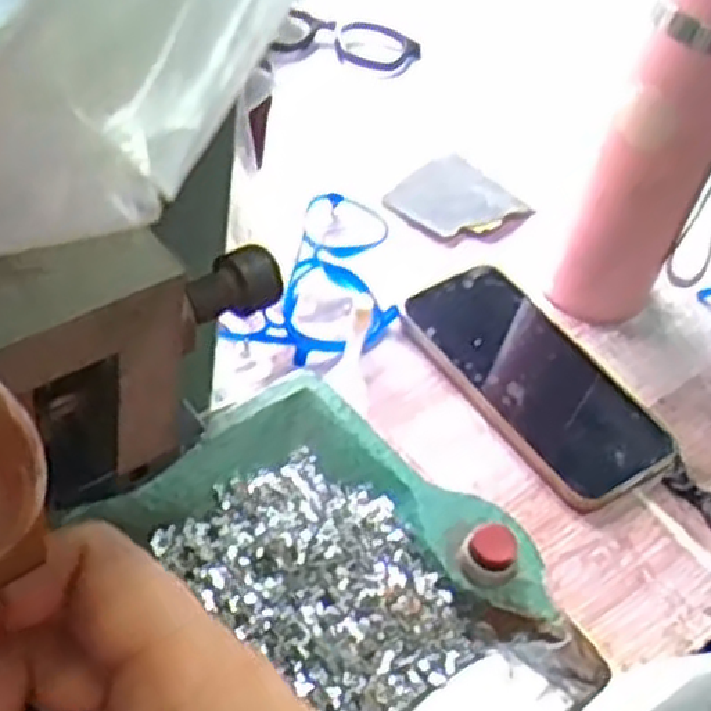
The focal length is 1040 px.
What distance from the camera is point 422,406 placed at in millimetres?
579

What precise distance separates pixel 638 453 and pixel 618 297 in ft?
0.342

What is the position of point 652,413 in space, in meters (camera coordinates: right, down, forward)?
(0.164, 0.033, 0.593)

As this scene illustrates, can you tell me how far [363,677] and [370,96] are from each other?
50.1 cm

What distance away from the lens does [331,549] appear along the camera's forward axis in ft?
1.387

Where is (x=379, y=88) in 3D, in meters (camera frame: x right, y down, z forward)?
(0.016, -0.195, 0.782)

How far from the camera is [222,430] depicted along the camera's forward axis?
453 mm

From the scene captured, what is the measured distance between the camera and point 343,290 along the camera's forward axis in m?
0.601

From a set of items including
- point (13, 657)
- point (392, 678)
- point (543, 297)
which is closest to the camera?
point (13, 657)

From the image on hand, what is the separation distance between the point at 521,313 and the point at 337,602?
265mm

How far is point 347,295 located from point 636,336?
17.5 cm

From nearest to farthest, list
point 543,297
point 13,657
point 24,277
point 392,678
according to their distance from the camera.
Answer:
point 24,277 → point 13,657 → point 392,678 → point 543,297

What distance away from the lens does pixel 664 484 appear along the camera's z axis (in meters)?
0.561

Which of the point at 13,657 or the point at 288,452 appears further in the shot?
the point at 288,452

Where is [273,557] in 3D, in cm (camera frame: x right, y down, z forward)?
(-3.3, 8.2, 41.8)

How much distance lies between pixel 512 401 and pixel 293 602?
0.213 metres

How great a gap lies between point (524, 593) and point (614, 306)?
0.257 m

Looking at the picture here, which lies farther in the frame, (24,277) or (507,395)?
(507,395)

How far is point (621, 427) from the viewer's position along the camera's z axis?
0.579 m

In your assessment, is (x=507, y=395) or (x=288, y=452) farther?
(x=507, y=395)

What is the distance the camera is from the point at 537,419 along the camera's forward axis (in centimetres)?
57.1

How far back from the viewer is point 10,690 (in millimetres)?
217

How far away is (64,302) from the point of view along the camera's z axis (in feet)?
0.490
